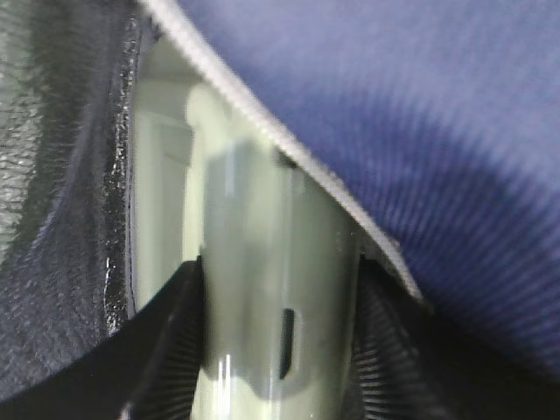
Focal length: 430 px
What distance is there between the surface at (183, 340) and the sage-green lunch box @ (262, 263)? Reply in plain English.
Taking depth into account, the surface at (183, 340) and the sage-green lunch box @ (262, 263) are 0.022 metres apart.

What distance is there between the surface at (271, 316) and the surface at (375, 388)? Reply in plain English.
Taking depth into account, the surface at (271, 316) and the surface at (375, 388) are 0.028 metres apart.

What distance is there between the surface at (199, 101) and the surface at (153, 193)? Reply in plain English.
Taking depth into account, the surface at (199, 101) and the surface at (153, 193) are 0.048 metres apart.

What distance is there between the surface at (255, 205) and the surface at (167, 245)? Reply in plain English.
Taking depth into account, the surface at (255, 205) and the surface at (167, 245) are 0.055 metres apart.

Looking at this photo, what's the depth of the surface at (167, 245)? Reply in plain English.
In camera coordinates, the surface at (167, 245) has a depth of 0.135 metres.

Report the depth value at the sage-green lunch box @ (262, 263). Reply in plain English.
The distance from the camera to the sage-green lunch box @ (262, 263) comes out to 0.093 metres.

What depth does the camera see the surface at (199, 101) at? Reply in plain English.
The distance between the lens and the surface at (199, 101) is 0.099 metres.

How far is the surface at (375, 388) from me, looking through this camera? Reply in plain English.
The distance from the camera to the surface at (375, 388) is 0.094 metres.

